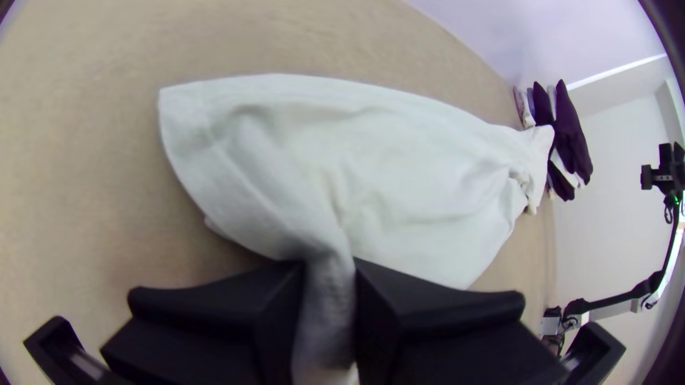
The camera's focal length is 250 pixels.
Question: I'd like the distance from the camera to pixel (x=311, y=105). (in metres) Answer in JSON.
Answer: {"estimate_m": 0.138}

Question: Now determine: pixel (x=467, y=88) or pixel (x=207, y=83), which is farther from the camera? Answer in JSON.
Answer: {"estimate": "pixel (x=467, y=88)"}

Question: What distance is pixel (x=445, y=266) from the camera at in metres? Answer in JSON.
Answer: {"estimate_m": 0.177}

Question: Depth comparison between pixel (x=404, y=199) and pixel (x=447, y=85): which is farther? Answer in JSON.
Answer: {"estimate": "pixel (x=447, y=85)"}

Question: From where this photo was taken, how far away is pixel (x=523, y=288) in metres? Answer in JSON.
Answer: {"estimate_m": 0.302}

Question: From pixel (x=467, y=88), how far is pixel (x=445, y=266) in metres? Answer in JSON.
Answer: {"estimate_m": 0.261}

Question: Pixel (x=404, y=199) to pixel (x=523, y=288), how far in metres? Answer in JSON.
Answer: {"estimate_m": 0.356}

